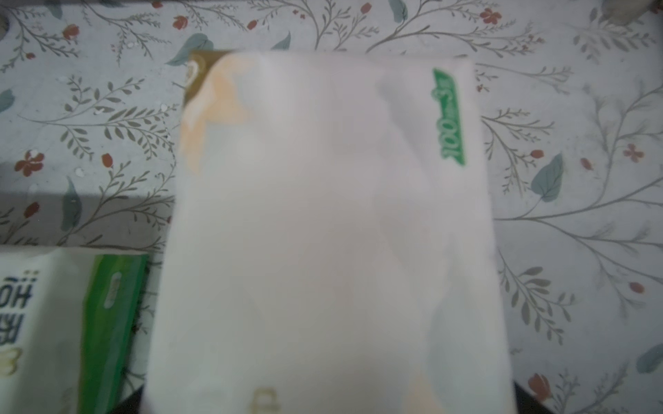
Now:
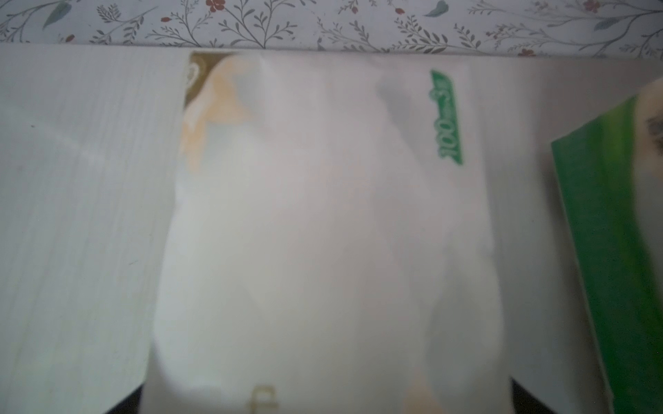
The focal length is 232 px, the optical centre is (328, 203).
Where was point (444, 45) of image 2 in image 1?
out of view
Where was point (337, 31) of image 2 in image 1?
out of view
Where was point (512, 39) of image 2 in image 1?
out of view
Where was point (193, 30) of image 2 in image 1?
out of view
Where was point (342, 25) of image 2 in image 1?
out of view
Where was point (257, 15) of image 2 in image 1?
out of view
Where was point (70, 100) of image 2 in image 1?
out of view
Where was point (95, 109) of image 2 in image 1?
out of view
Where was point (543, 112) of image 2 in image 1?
out of view
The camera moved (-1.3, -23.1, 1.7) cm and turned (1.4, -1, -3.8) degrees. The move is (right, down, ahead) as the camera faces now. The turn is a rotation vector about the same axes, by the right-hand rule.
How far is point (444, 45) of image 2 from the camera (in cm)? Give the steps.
Match in image 1: out of view, so can't triangulate
Depth ≈ 22.0 cm
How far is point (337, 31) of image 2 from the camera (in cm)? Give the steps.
Match in image 1: out of view, so can't triangulate
Depth ≈ 22.3 cm
